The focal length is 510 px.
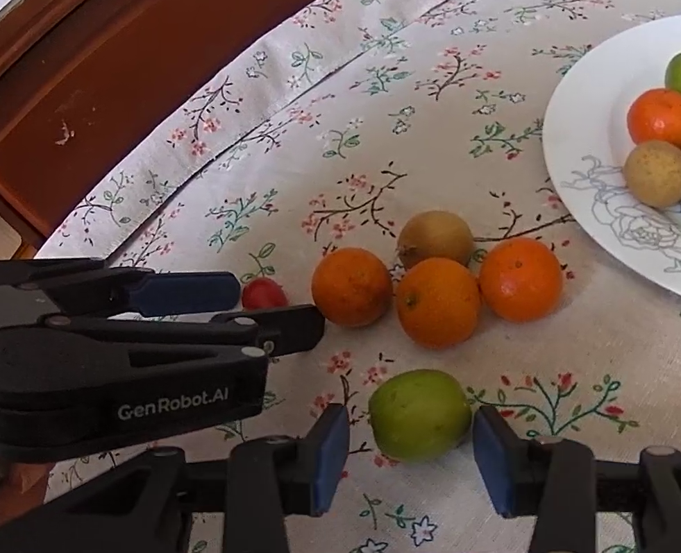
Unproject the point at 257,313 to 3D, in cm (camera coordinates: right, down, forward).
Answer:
(-3.0, 1.3, 18.5)

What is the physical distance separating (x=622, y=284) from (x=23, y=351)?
20.0 centimetres

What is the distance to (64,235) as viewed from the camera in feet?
1.094

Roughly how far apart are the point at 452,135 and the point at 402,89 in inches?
2.64

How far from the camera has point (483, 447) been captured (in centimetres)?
11.6

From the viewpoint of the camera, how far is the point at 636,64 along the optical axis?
9.03 inches

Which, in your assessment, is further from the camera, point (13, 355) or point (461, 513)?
point (461, 513)

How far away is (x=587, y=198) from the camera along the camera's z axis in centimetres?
19.2

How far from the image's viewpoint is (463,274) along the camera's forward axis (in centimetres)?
18.0

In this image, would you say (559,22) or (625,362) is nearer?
(625,362)

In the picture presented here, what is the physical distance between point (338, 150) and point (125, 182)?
15.7cm

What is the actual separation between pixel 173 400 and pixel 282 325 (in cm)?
7.0

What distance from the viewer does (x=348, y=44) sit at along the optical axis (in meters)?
0.372

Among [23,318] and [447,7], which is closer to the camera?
[23,318]

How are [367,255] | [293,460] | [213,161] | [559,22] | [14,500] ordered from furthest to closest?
[213,161] > [559,22] > [367,255] > [14,500] > [293,460]

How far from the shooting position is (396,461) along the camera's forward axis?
6.32 inches

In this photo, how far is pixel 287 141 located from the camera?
32.6 centimetres

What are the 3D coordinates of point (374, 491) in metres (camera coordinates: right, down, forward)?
(0.011, 0.076, 0.172)

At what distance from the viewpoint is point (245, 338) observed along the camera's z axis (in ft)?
0.542

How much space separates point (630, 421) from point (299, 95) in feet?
1.031

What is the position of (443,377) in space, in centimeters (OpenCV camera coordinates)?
(3.3, 3.3, 16.2)

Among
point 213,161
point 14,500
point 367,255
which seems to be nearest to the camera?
point 14,500

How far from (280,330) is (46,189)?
258mm
